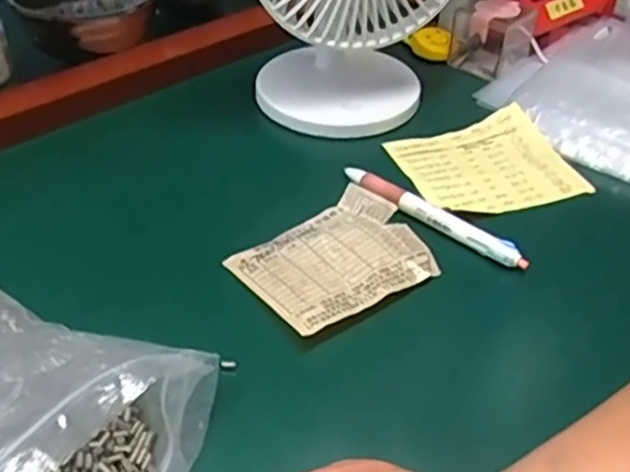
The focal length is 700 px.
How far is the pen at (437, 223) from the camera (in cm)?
45.5
